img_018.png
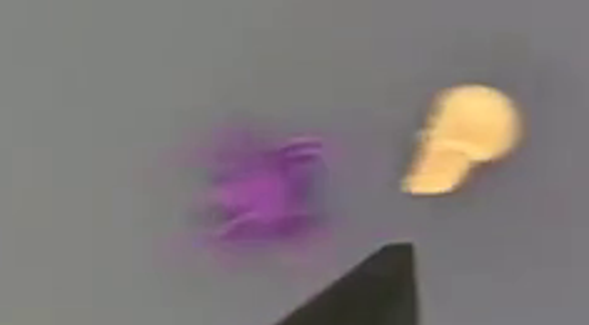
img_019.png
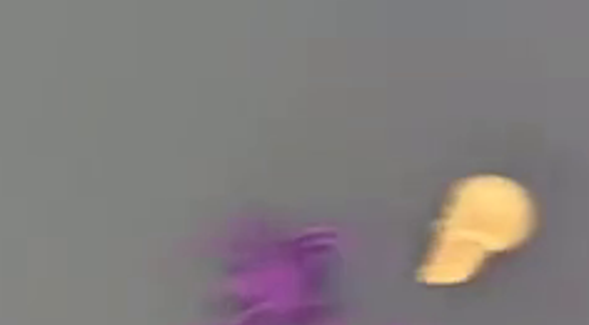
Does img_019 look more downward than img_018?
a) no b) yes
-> a
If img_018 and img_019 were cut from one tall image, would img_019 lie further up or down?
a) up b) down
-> a
